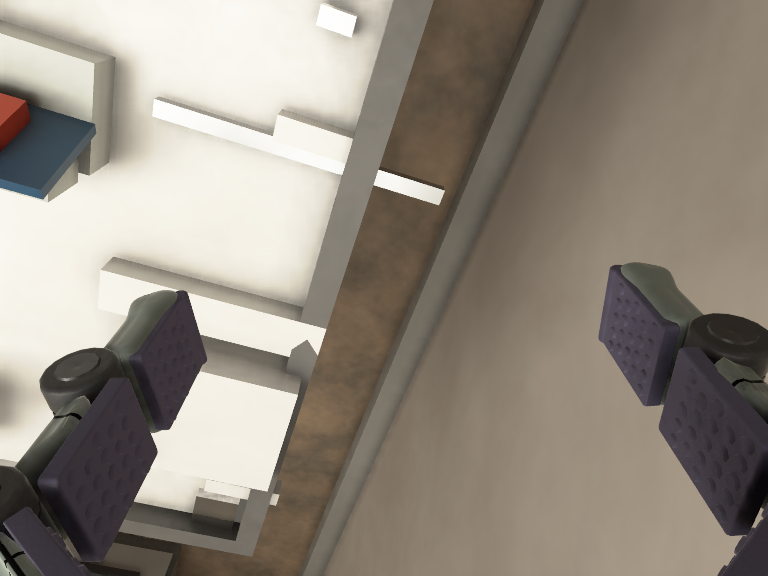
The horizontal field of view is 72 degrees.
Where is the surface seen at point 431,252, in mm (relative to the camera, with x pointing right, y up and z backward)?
(138, 103, -1536)

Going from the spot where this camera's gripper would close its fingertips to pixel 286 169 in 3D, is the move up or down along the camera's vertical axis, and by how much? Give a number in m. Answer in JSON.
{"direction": "up", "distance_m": 0.123}

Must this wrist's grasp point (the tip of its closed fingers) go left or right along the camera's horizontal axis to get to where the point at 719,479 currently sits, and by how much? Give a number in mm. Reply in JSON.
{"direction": "right", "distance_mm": 55}

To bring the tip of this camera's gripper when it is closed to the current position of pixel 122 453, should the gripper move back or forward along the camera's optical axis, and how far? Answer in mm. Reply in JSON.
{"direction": "back", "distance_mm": 38}

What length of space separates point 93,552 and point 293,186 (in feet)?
1.516

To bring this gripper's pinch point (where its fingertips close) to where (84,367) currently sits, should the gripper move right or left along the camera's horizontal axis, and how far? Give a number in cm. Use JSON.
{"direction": "left", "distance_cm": 6.4}

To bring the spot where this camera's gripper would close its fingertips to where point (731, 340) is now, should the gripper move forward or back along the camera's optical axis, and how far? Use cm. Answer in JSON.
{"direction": "back", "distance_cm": 3.9}

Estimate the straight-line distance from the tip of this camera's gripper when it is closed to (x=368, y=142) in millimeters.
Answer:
365

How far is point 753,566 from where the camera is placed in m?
0.065

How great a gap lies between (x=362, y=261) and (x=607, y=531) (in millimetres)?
1057

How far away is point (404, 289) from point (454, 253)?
22.4 cm

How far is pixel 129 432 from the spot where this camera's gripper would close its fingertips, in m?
0.068

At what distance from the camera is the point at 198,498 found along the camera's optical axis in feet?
2.455

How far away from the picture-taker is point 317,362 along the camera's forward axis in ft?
5.739

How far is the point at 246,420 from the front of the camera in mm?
609

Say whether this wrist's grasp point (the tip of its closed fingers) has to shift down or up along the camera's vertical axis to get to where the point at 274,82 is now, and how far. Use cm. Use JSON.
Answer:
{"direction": "up", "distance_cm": 19.3}

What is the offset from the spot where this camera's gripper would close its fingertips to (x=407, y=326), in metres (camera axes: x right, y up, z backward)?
(0.066, -0.109, -1.439)

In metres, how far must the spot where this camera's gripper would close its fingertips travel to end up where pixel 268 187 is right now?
0.422

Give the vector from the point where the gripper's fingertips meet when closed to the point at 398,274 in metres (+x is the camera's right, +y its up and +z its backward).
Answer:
(0.040, 0.047, -1.440)

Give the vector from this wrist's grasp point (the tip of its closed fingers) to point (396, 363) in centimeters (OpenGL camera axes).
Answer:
(3.5, -22.9, -151.0)
